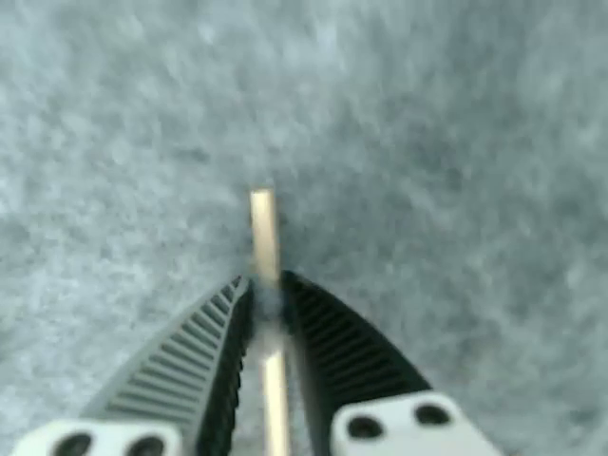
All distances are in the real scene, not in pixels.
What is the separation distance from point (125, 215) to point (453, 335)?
96 mm

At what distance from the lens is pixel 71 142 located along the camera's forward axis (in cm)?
9.9

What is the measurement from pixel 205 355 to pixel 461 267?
0.229 ft

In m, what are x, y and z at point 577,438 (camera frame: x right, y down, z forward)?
(0.092, 0.070, 0.143)

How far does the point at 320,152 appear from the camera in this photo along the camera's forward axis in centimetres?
10.1

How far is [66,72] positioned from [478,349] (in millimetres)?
129

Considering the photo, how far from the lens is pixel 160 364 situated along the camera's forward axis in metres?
0.089

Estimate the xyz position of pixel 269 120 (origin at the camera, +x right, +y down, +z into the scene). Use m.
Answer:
(-0.008, -0.025, 0.097)

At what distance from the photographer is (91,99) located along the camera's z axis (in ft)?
0.313

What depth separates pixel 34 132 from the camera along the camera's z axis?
98 mm

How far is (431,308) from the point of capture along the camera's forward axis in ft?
0.398

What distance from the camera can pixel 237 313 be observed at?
0.107 meters

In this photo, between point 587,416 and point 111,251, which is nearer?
point 111,251

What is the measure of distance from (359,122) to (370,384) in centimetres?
5.7

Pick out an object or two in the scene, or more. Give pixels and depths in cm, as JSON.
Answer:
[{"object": "chopstick", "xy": [263, 223], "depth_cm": 10.8}]

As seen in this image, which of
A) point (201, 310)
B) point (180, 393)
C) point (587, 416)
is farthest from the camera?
point (587, 416)

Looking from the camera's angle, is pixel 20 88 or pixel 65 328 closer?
pixel 20 88

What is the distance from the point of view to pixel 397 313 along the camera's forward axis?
12.2 cm
